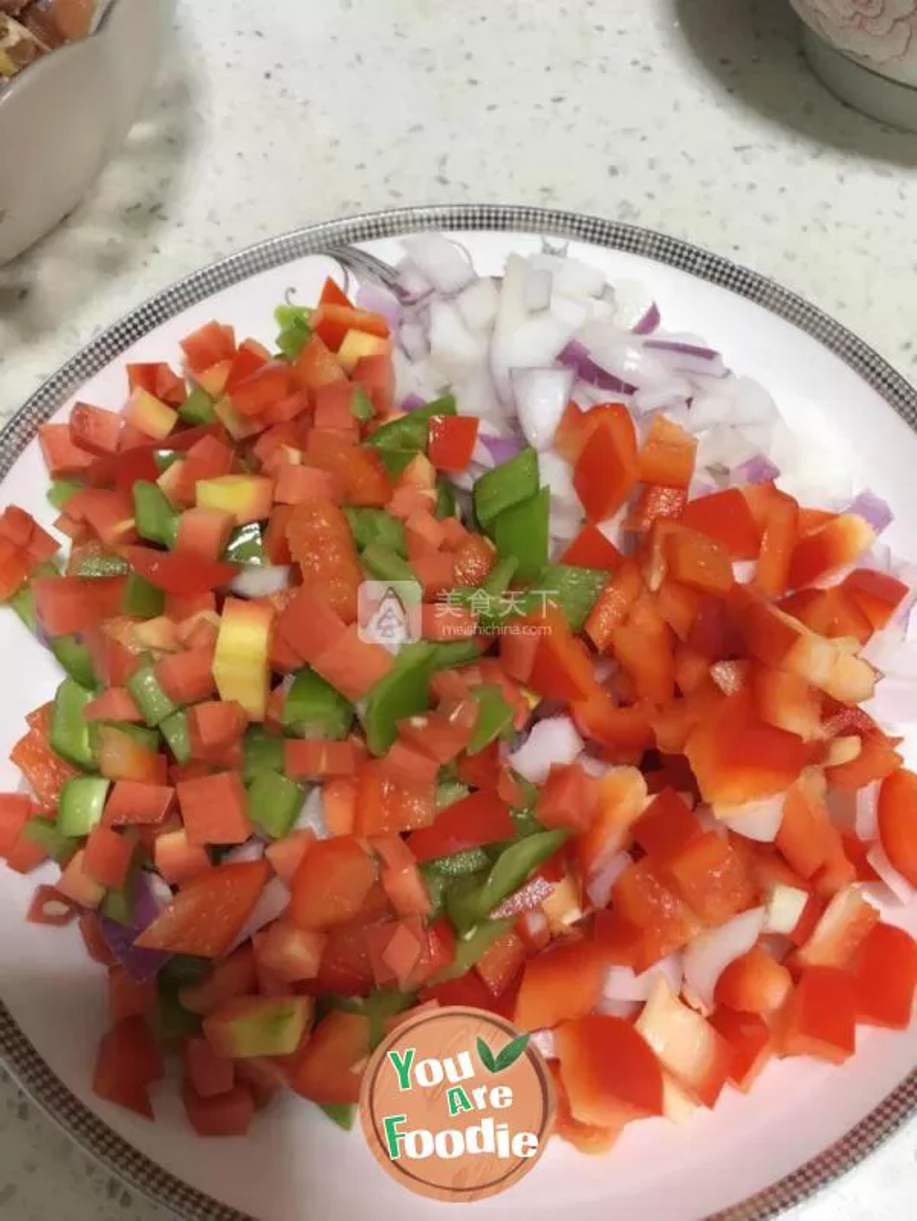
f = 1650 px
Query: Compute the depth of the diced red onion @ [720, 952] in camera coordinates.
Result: Roughly 33.3 cm.
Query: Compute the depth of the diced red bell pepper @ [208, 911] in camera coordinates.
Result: Roughly 33.1 cm.
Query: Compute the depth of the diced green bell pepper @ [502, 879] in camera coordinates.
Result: Roughly 33.2 cm.
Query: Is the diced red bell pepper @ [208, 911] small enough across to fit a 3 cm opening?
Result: Yep.
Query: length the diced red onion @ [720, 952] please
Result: Roughly 2.1 cm.
